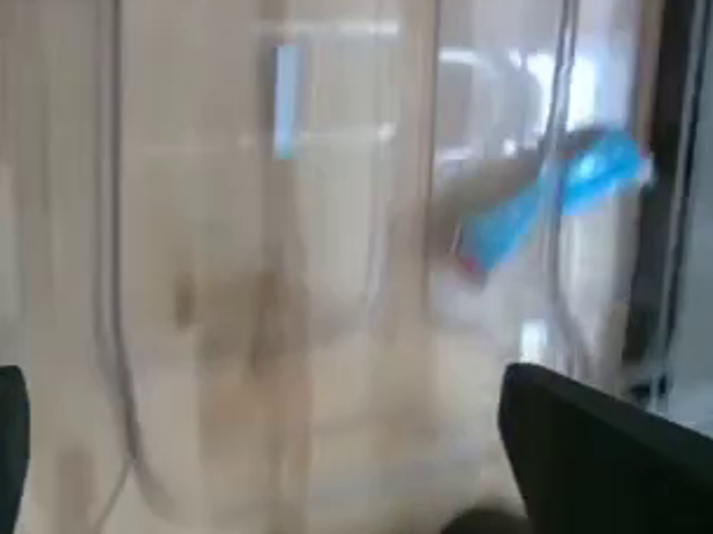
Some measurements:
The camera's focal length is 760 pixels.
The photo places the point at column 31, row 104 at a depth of 10.4 in.
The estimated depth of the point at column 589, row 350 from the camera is 18.5 in.
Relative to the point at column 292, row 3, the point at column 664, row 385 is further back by 7.9 in.
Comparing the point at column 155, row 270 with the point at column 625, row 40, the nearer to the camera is the point at column 155, row 270.
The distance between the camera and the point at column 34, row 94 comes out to 10.4 in.
